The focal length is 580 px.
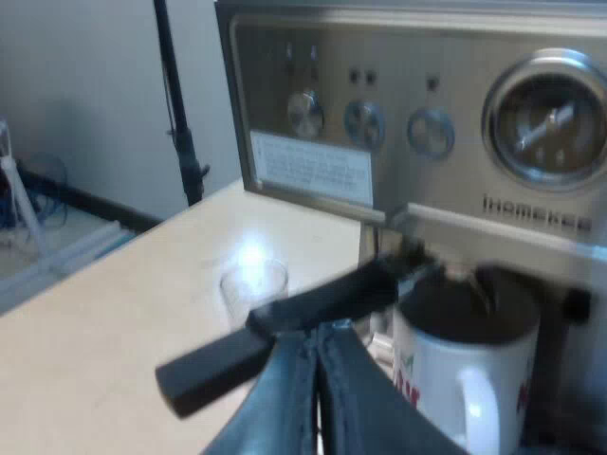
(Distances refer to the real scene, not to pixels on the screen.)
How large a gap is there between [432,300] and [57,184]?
102.00 inches

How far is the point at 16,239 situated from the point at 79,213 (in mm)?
271

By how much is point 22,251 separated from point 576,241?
2512 mm

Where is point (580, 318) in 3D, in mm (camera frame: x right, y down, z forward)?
(127, 38, 275)

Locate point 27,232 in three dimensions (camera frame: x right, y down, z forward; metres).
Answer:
(-1.223, -0.023, 2.518)

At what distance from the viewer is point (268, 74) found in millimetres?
258

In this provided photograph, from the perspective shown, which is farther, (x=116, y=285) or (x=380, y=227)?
(x=116, y=285)

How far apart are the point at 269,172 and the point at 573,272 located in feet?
0.474

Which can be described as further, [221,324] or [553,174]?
[221,324]

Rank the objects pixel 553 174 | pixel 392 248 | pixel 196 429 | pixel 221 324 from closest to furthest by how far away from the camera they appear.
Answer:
pixel 553 174 → pixel 392 248 → pixel 196 429 → pixel 221 324

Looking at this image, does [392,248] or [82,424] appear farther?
[82,424]

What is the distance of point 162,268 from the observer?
26.61 inches

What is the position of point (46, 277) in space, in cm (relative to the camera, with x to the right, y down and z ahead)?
(-100.2, 14.8, 220.9)

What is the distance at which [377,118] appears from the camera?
0.234 m

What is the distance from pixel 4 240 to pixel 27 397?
2224 millimetres

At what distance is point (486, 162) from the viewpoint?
8.46 inches

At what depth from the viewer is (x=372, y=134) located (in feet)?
0.784

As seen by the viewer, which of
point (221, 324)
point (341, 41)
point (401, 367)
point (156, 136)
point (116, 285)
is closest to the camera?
point (341, 41)

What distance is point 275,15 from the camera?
24.1 centimetres

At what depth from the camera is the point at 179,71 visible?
67.64 inches

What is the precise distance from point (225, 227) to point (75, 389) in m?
0.294

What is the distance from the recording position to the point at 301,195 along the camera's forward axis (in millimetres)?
280

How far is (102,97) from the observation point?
2060mm
